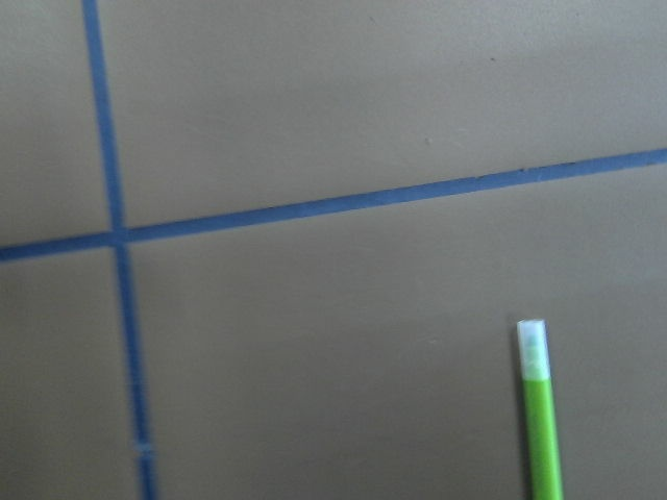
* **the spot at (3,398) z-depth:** 0.30 m.
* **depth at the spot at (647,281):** 0.32 m.
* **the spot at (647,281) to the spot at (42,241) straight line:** 0.39 m.
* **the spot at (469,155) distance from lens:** 0.32 m.
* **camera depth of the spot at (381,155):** 0.32 m.
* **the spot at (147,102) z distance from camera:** 0.31 m.
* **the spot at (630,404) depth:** 0.31 m.
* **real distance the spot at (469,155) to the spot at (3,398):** 0.33 m.
